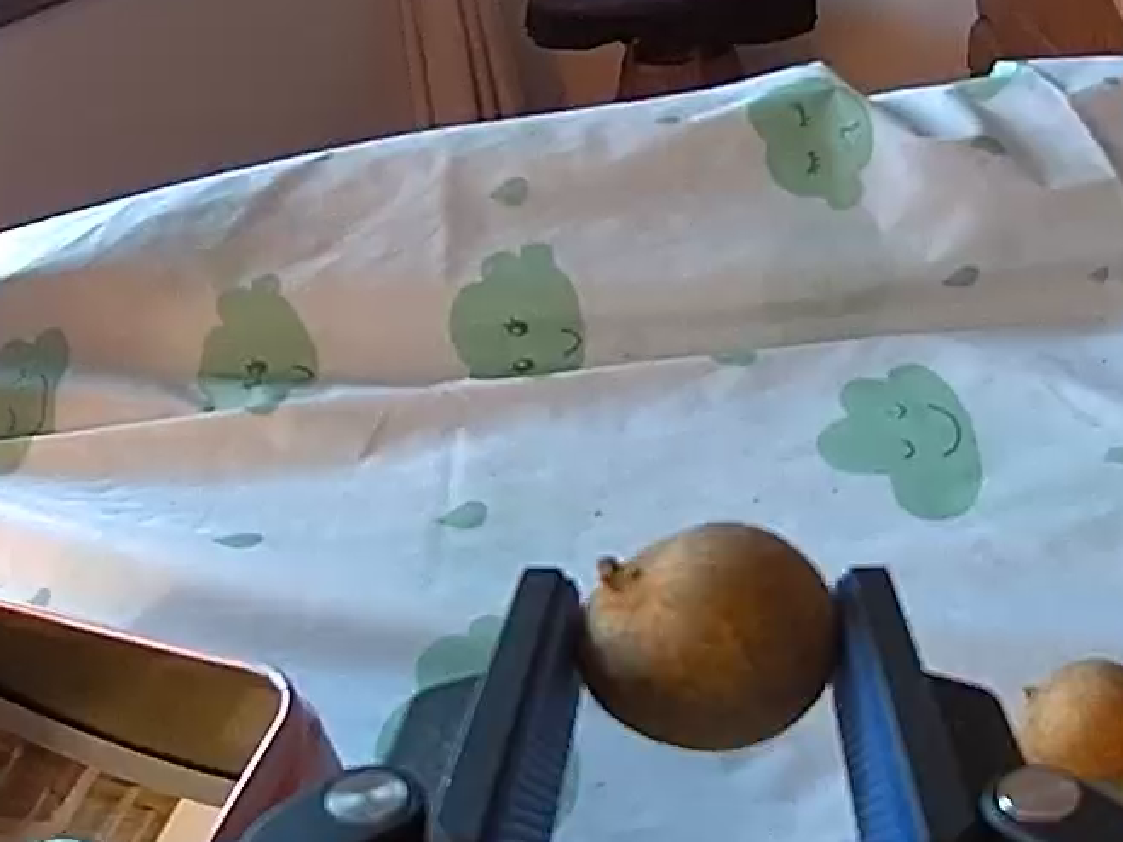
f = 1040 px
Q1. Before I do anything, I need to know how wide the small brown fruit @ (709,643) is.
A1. ~26 mm

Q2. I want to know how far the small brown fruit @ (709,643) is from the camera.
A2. ~102 mm

